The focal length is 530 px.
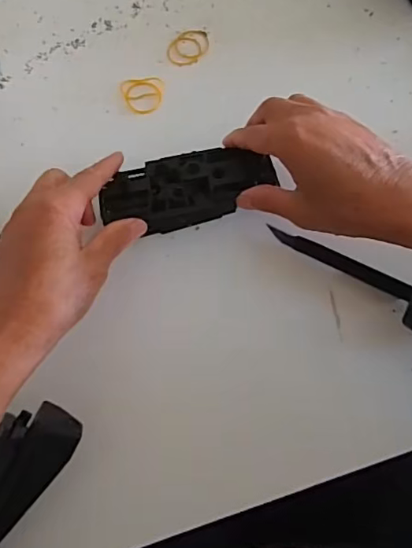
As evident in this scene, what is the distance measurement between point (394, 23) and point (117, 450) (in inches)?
16.22

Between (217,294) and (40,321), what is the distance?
0.519ft

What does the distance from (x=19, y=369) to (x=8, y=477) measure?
65 mm

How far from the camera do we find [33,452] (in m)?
0.318

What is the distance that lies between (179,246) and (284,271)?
0.082 metres

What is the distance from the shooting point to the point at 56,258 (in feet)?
0.984

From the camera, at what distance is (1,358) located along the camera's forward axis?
0.937 ft

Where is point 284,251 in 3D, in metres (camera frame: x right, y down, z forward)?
(0.059, -0.018, 0.401)

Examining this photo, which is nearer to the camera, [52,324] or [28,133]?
[52,324]

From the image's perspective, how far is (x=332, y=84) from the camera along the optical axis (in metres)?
0.422

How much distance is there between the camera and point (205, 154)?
0.375 metres

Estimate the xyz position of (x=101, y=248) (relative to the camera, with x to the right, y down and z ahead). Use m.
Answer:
(-0.067, -0.017, 0.340)

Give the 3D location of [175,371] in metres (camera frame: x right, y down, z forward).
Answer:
(-0.023, 0.070, 0.421)

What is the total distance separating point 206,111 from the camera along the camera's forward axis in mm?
421

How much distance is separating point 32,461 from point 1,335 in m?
0.076

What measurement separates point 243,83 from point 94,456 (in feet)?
0.998

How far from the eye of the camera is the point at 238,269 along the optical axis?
0.412 m

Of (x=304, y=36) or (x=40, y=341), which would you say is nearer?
(x=40, y=341)

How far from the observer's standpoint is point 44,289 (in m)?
0.294

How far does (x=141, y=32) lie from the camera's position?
1.456ft

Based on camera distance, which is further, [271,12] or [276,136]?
[271,12]
